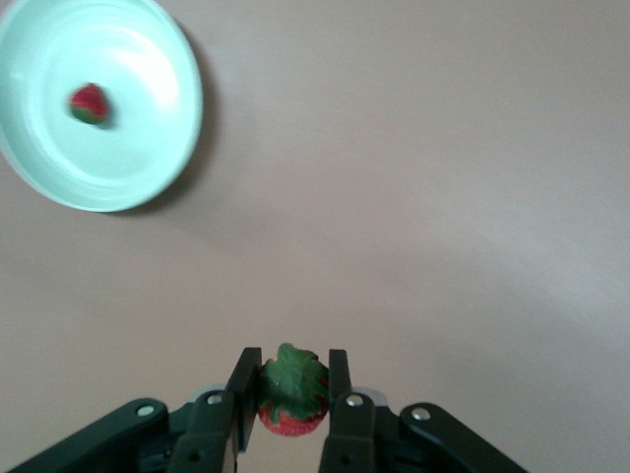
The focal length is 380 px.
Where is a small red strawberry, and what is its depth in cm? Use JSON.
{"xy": [89, 103], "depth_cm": 33.3}
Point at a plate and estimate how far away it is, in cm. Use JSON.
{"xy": [125, 46], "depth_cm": 34.3}
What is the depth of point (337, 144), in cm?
34.4
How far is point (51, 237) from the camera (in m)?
0.386
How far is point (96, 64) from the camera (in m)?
0.349
